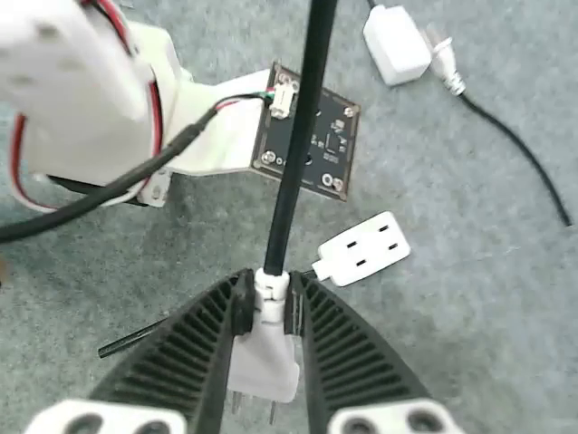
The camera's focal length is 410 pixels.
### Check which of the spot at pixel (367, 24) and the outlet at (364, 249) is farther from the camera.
The spot at pixel (367, 24).

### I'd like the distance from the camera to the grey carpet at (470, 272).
27.5 cm.

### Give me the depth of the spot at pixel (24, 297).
22.4 cm.

